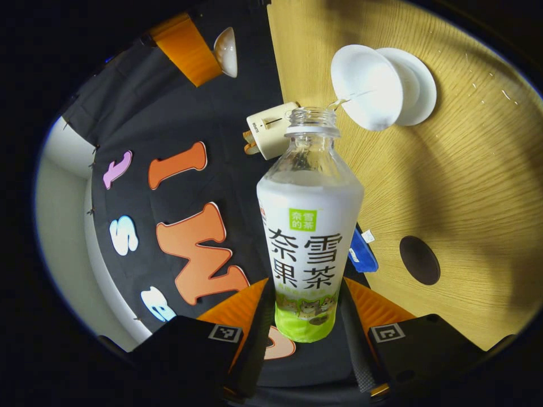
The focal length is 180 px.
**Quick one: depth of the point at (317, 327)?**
The point at (317, 327) appears at a camera distance of 4.2 inches.

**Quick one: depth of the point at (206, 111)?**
The point at (206, 111) appears at a camera distance of 17.5 inches.

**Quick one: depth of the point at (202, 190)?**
The point at (202, 190) appears at a camera distance of 20.6 inches.

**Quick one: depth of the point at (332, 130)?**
The point at (332, 130) appears at a camera distance of 3.3 inches.

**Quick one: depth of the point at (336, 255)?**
The point at (336, 255) appears at a camera distance of 3.4 inches.

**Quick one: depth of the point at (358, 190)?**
The point at (358, 190) appears at a camera distance of 3.1 inches.

